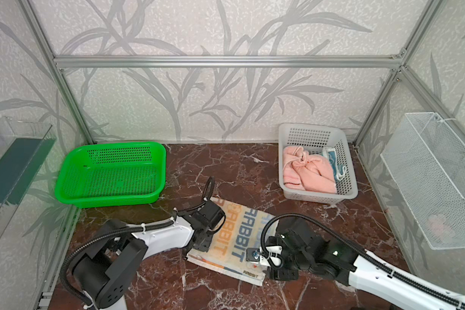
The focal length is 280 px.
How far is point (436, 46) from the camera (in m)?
0.85
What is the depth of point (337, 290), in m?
0.84
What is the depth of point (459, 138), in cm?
73.5
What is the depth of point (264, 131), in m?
1.25
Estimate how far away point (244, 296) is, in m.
0.83
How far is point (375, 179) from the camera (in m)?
1.16
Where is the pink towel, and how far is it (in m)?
(302, 171), 1.072 m
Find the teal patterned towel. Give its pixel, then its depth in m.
(340, 171), 1.044 m
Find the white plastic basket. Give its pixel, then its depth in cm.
(314, 138), 119.6 cm
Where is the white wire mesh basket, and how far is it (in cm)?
(464, 210), 61.4 cm
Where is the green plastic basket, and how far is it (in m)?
(91, 174), 1.136 m
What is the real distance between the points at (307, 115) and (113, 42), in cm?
80.0
